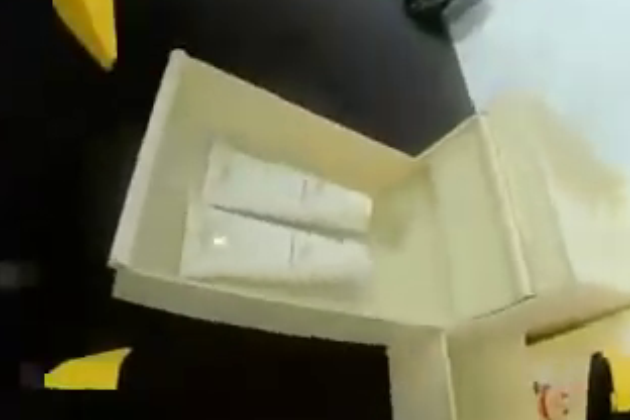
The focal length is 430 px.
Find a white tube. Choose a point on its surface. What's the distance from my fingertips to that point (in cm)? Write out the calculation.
Where the fingertips would meet: pixel (405, 337), depth ≈ 12.8 cm
White tube: pixel (247, 184), depth ≈ 26.6 cm
Forward = object depth - fingertip depth = 26.6 - 12.8 = 13.8 cm
Right of the fingertips ≈ -8.9 cm
Down from the fingertips ≈ -4.1 cm
Distance = √(forward² + right² + down²) = √(13.8² + (-8.9)² + (-4.1)²) = 16.9 cm
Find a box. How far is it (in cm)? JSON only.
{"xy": [507, 239], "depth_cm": 23.5}
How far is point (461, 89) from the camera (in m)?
0.607
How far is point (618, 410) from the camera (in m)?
0.070
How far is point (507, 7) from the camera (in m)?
0.604
